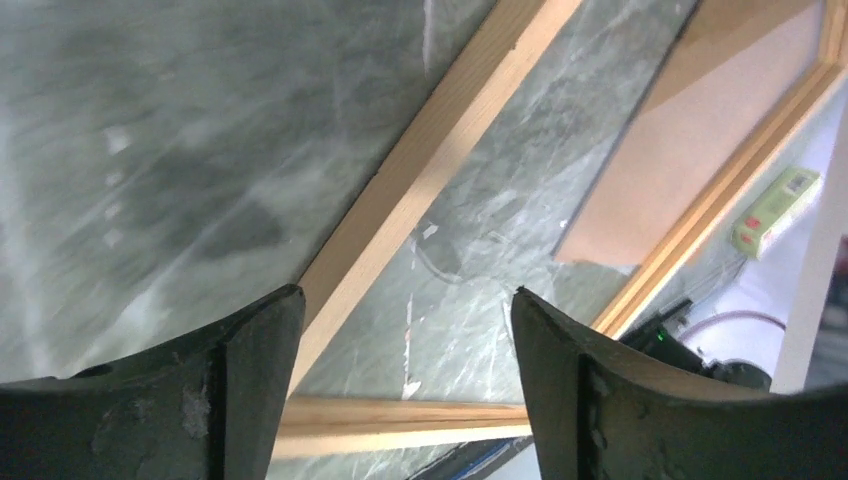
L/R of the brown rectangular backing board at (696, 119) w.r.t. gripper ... right
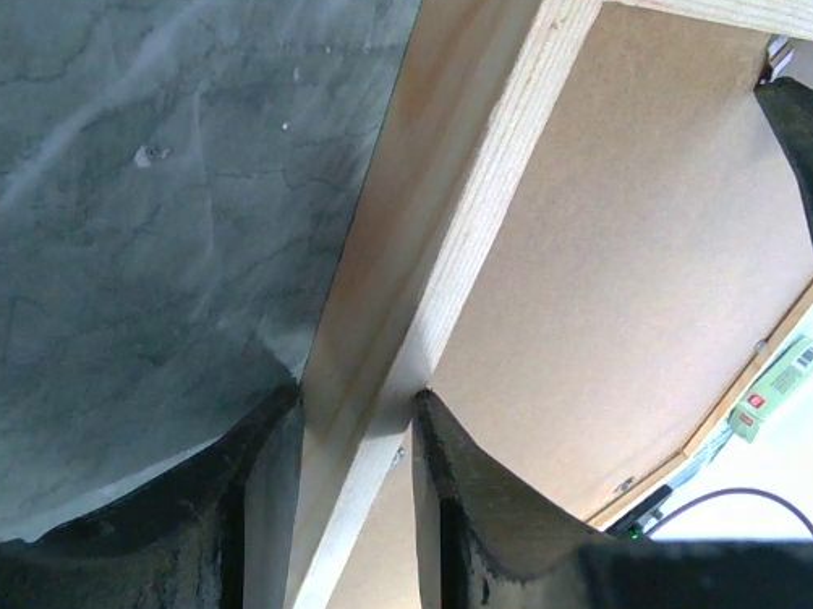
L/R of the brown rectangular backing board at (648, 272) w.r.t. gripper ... right
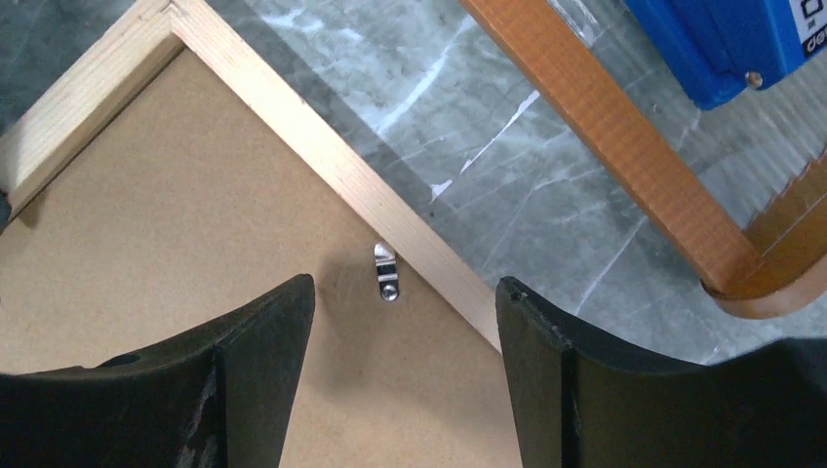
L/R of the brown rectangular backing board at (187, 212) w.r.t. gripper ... left
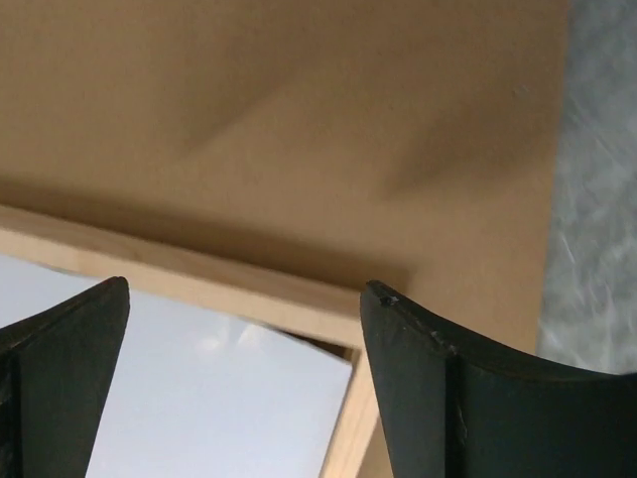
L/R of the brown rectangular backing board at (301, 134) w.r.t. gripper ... right
